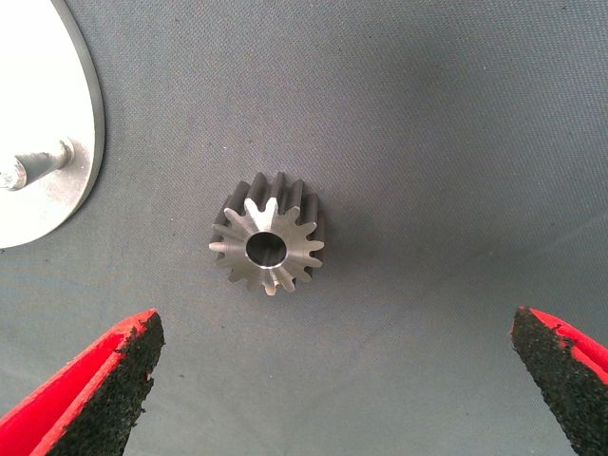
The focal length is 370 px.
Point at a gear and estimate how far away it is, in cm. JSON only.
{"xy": [268, 244], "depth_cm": 14.1}
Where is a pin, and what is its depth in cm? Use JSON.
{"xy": [33, 166], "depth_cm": 11.8}
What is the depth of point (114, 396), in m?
0.073
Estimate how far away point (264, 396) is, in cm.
21.2
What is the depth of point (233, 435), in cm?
23.2
